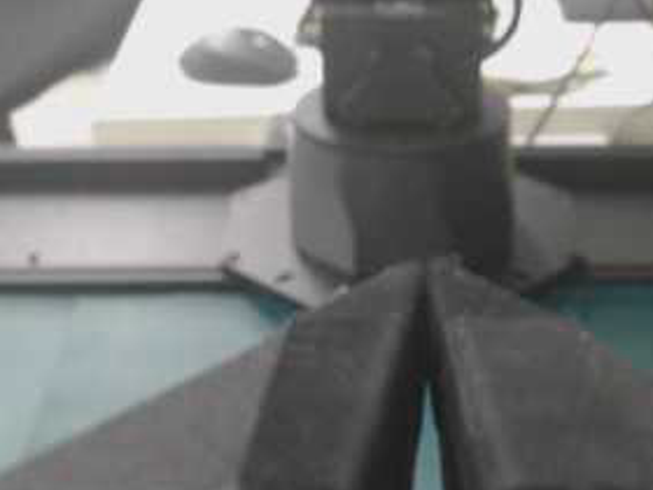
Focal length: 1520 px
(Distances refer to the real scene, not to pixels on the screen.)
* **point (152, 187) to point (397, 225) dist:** 0.215 metres
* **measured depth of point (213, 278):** 0.799 metres
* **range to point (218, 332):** 0.759 metres
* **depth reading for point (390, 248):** 0.765 metres
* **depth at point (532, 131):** 1.092 metres
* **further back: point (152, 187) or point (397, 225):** point (152, 187)
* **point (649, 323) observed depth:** 0.761 metres
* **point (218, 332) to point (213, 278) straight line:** 0.048 metres
